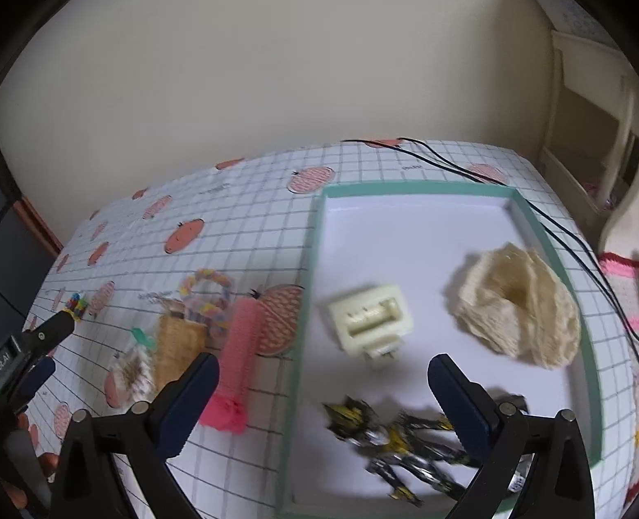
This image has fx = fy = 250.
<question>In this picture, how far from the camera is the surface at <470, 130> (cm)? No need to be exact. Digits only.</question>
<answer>37</answer>
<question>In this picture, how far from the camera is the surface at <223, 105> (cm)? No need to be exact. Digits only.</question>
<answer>41</answer>
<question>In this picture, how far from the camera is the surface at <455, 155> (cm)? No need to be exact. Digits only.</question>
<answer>34</answer>
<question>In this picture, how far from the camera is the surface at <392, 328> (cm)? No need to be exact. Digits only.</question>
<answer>15</answer>
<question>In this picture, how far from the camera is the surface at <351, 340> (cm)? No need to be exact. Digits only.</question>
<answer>16</answer>
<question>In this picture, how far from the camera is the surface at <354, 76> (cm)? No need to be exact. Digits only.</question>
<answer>35</answer>
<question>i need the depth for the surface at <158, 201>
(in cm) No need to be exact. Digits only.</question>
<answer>44</answer>
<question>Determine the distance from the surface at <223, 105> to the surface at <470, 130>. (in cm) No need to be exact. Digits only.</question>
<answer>48</answer>
